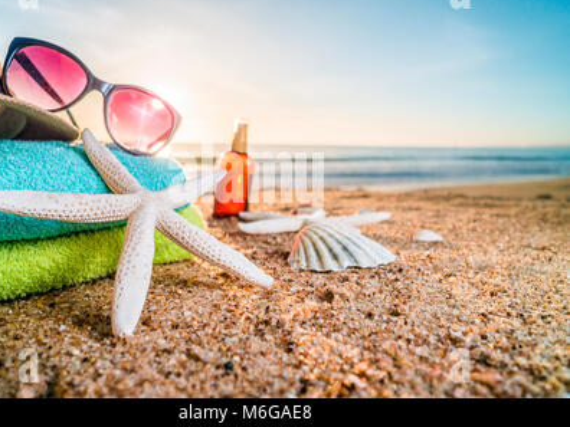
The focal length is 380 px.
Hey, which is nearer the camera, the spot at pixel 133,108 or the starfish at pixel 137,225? Looks like the starfish at pixel 137,225.
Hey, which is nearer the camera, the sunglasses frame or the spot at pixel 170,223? Looks like the spot at pixel 170,223.
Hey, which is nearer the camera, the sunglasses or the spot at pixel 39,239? Looks like the spot at pixel 39,239.
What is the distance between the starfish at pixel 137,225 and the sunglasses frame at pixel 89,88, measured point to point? 4.9 inches
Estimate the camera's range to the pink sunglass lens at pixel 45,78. That's 10.4 inches.
